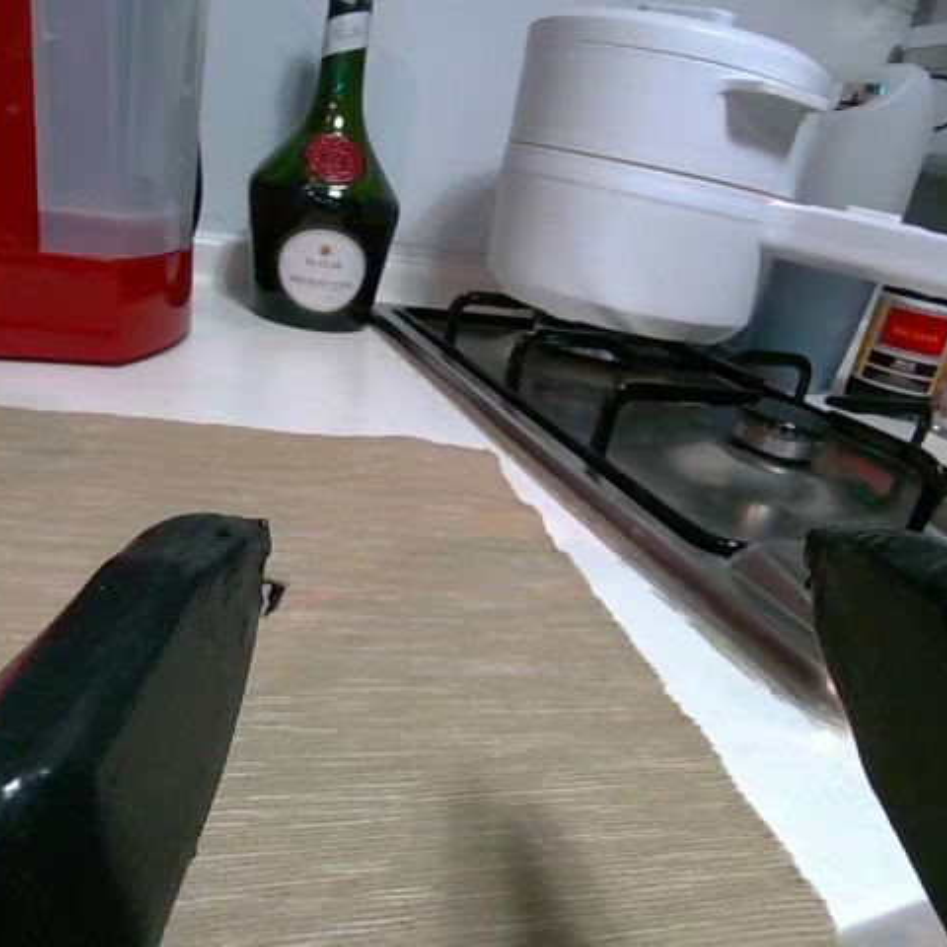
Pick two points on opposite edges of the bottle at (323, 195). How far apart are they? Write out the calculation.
Physical size: about 17.4 cm
Opposite edges: (323, 60), (323, 330)
Size in pixels = 330 - 60 = 270 px
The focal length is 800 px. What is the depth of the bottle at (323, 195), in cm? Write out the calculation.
Distance = focal length * physical size / size in pixels = 800 * 17.4 / 270 = 51.6 cm
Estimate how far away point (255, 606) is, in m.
0.096
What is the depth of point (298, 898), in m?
0.141
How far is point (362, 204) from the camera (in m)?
0.527
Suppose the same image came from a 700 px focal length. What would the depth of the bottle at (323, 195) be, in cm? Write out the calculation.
Distance = focal length * physical size / size in pixels = 700 * 17.4 / 270 = 45.1 cm
